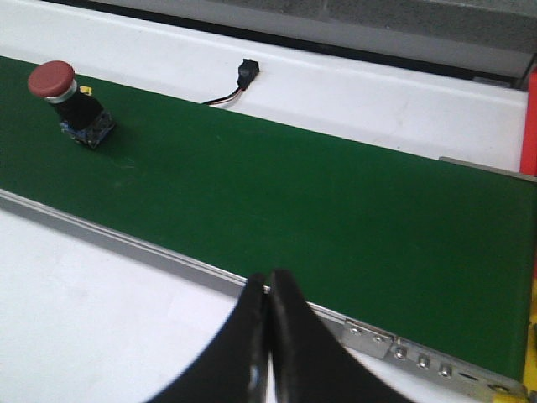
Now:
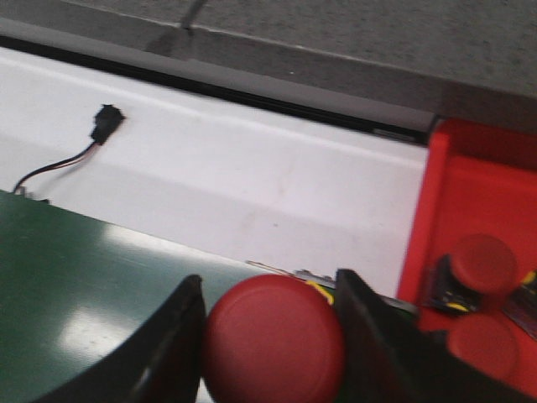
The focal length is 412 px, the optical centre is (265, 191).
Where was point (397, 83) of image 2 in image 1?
[505, 25]
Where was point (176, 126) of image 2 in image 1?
[302, 76]
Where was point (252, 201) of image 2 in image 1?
[372, 130]
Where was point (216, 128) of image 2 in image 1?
[336, 78]
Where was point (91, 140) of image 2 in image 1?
[237, 86]
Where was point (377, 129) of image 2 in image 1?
[476, 77]
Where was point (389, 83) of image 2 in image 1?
[498, 26]
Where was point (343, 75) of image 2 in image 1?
[458, 21]
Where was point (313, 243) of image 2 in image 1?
hidden
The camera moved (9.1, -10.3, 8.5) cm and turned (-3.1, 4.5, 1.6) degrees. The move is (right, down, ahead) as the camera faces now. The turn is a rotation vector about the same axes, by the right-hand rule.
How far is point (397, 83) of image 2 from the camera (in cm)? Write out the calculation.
In image 1: (505, 25)
Lens distortion: small
Without the rotation = (505, 25) rotated by (3.1, -4.5, -1.6) degrees = (464, 0)
Disparity in y = 0 - 83 = -83 px
Pixels from centre = 0 - 191 = -191 px
Depth = (focal length * move down - pixels from centre * move ahead) / disparity = (412 * (-10.3) - (-191) * 8.5) / (-83) = (-4243.6 - (-1623.5)) / (-83) = -2620.1 / (-83) = 31.6 cm
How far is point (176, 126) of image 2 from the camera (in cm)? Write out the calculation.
In image 1: (302, 76)
Lens distortion: small
Without the rotation = (302, 76) rotated by (3.1, -4.5, -1.6) degrees = (266, 51)
Disparity in x = 266 - 176 = 90 px
Pixels from centre = 266 - 265 = 1 px
Depth = (focal length * move right - pixels from centre * move ahead) / disparity = (412 * 9.1 - 1 * 8.5) / 90 = (3749.2 - 8.5) / 90 = 3740.7 / 90 = 41.6 cm
